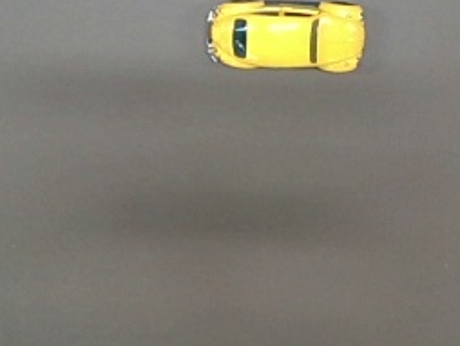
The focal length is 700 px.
the yellow beetle car at pixel (254, 35) len: 10.7 centimetres
the yellow beetle car at pixel (254, 35) - width: 4.6 centimetres
depth to the yellow beetle car at pixel (254, 35): 46.8 centimetres
